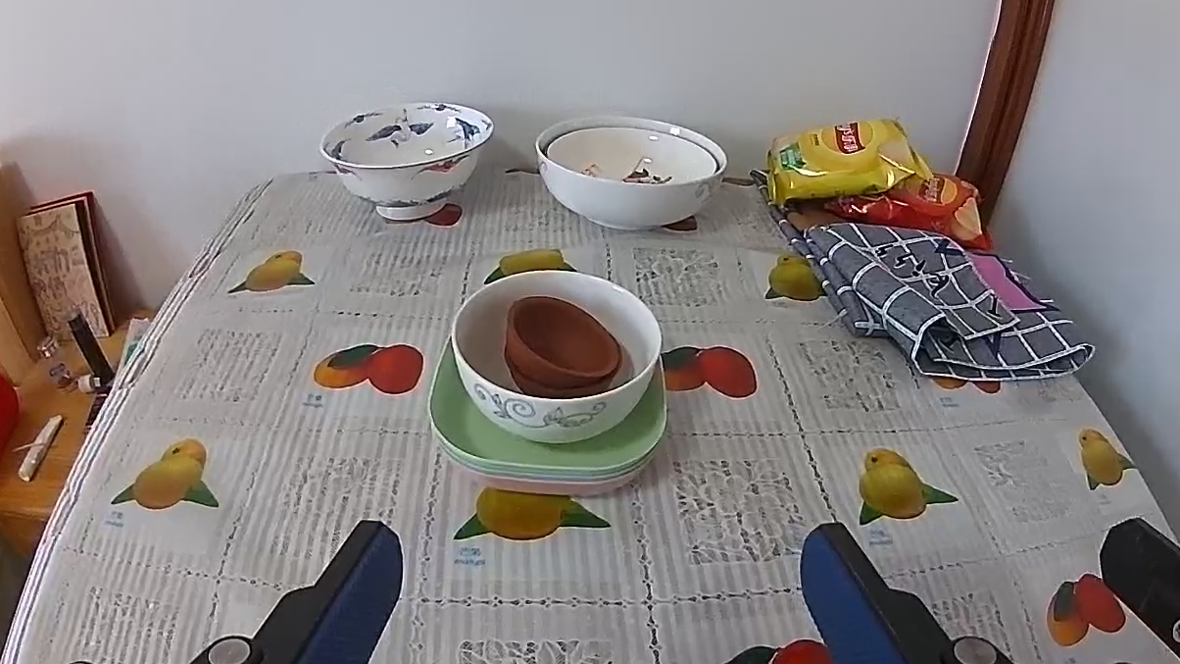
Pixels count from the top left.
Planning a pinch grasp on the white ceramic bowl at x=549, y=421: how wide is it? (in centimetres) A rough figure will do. About 12 cm.
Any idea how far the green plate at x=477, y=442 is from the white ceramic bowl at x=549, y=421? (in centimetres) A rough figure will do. About 5 cm.
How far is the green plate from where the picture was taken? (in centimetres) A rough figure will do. About 34 cm.
